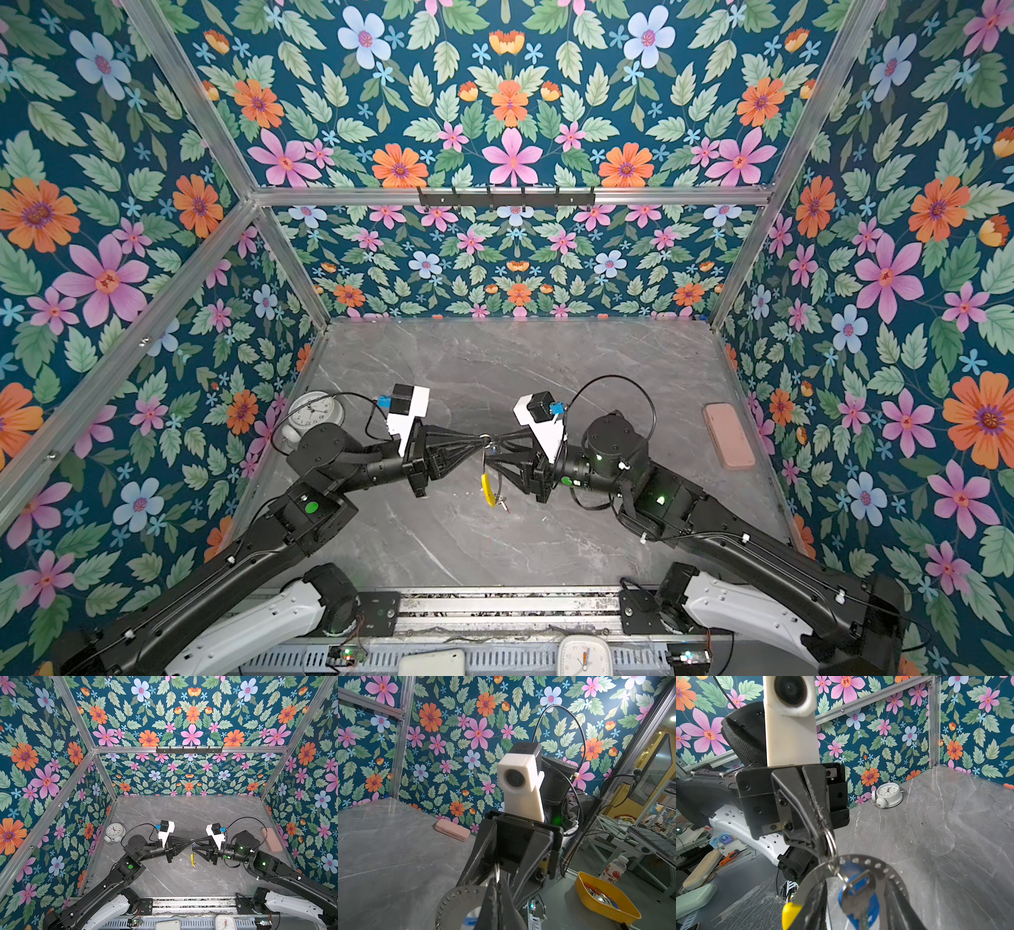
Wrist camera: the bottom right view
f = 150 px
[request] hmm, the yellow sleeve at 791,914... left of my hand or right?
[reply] Left
